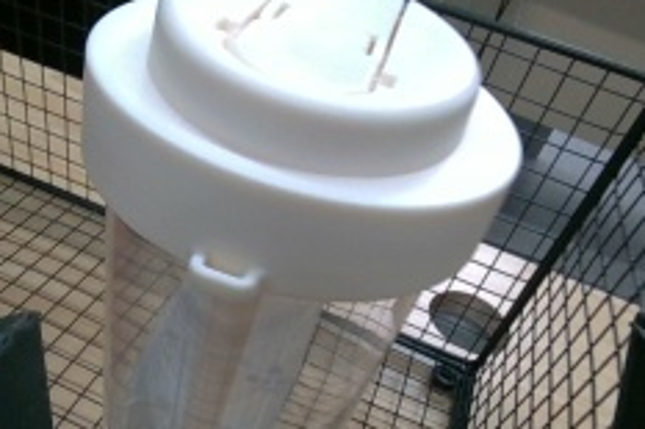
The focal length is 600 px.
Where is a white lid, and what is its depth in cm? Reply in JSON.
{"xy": [305, 117], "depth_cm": 8.8}
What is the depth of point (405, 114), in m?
0.09
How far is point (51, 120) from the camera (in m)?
0.40
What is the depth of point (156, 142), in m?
0.09
